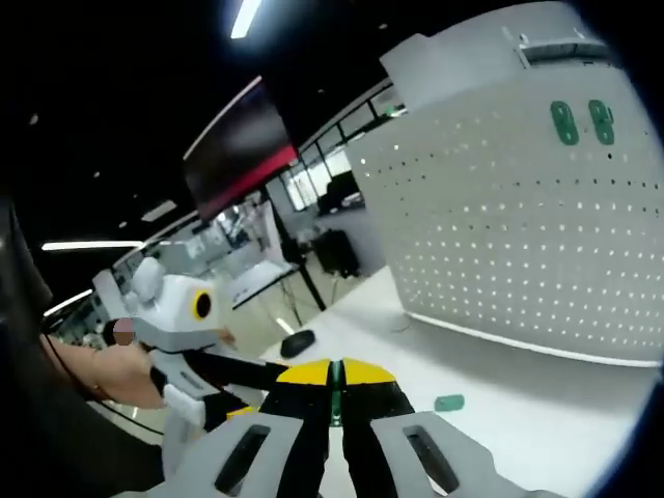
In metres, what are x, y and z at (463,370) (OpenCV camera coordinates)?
(0.201, 0.181, 0.271)

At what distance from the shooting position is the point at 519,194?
0.17 m

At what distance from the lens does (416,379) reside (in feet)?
0.99

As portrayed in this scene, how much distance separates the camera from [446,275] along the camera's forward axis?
1.066 ft

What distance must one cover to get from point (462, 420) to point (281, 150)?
2.439 ft

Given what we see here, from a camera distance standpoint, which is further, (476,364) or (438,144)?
(476,364)

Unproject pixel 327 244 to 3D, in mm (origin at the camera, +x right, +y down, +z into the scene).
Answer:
(-107, -145, 2658)

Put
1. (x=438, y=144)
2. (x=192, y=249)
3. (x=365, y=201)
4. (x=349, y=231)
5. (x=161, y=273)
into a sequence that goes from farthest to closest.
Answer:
(x=192, y=249)
(x=349, y=231)
(x=365, y=201)
(x=438, y=144)
(x=161, y=273)

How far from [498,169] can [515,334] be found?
0.25 meters

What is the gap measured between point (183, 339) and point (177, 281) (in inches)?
1.86

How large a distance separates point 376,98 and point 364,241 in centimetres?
271.5

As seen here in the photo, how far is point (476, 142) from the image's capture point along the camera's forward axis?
186mm

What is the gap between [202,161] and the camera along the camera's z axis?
0.71 m

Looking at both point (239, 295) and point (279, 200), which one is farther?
point (279, 200)

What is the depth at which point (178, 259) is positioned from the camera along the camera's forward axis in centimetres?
469.5

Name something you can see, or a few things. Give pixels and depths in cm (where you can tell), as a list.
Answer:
- hook (333, 399)
- pegboard (519, 208): 18.1 cm

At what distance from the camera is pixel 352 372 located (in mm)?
88

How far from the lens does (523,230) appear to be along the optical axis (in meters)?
0.19
